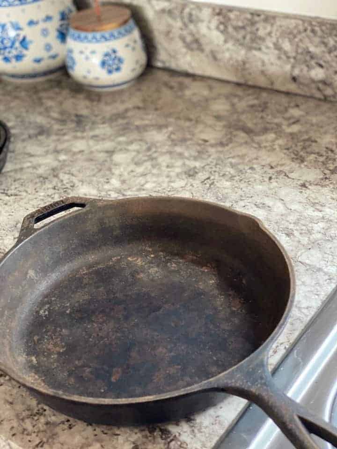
Question: how wide the blue and white ceramic canister at pixel (105, 50) is?
A) 0.13 meters
B) 0.22 meters
Answer: A)

Question: Tell me how far into the scene the blue and white ceramic canister at pixel (105, 50) sits, measured from the camera.
A) 12.82 meters
B) 5.93 meters
C) 1.27 meters
D) 2.75 meters
Answer: C)

Question: What depth does the camera see the wooden lid on jar at pixel (101, 21) at?
A) 0.67 meters
B) 1.28 meters
Answer: B)

Question: Determine the length of the wooden lid on jar at pixel (101, 21).
A) 0.03 meters
B) 0.01 meters
C) 0.05 meters
D) 0.09 meters
Answer: D)

